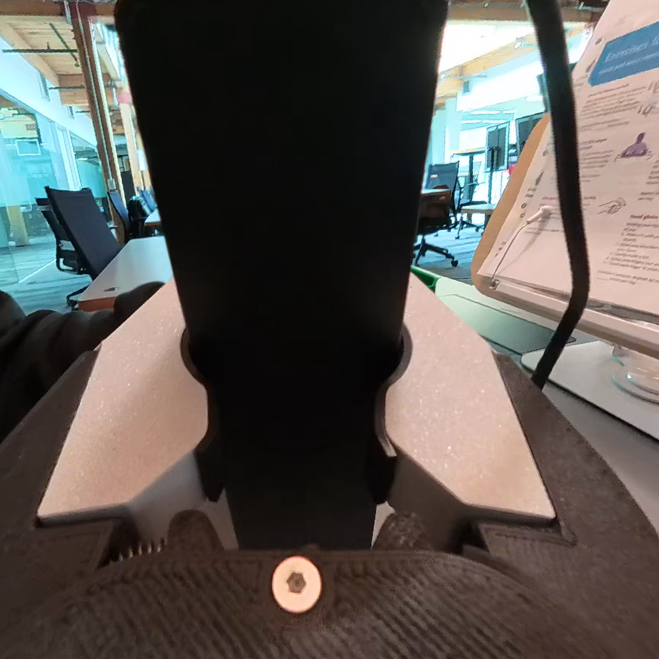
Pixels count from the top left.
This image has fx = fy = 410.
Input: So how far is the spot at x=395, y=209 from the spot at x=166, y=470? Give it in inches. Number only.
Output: 2.3
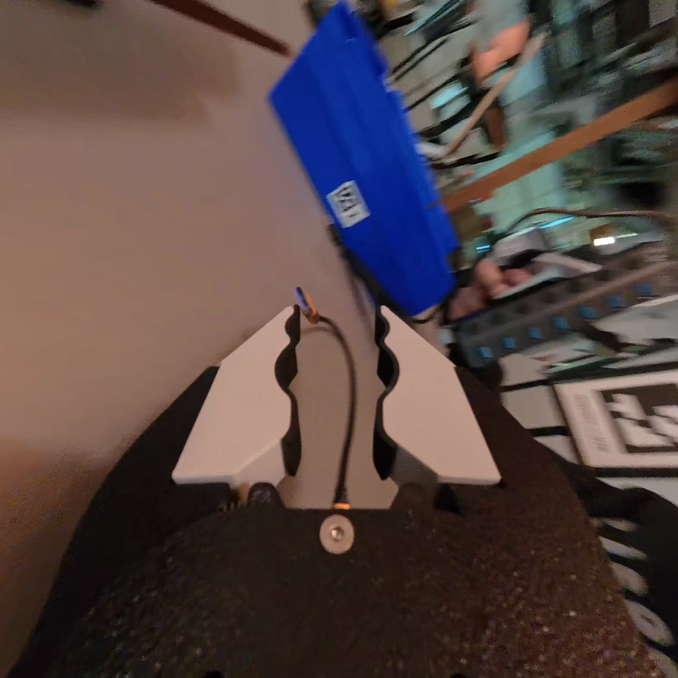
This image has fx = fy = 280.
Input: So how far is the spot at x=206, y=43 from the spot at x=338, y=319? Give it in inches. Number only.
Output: 10.0
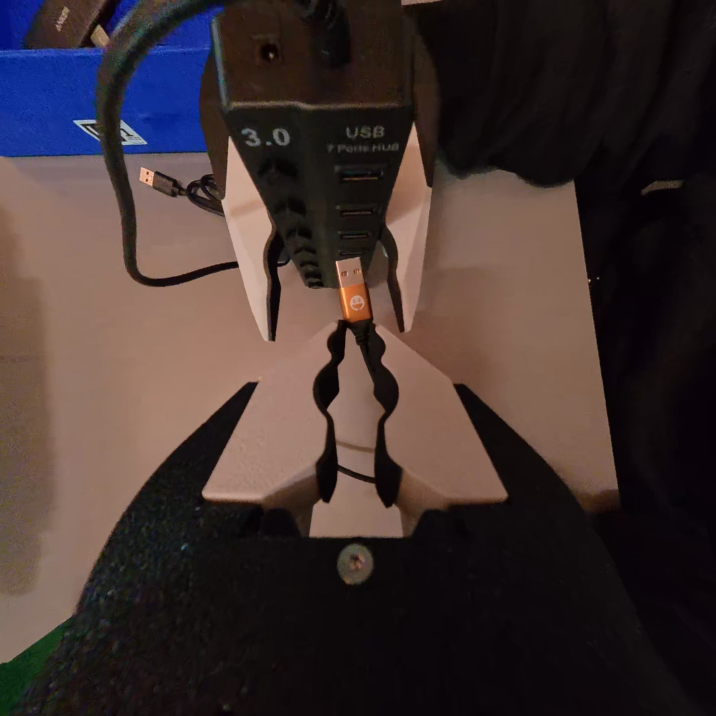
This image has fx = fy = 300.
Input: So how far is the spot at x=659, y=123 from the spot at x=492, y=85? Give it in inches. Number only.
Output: 5.4
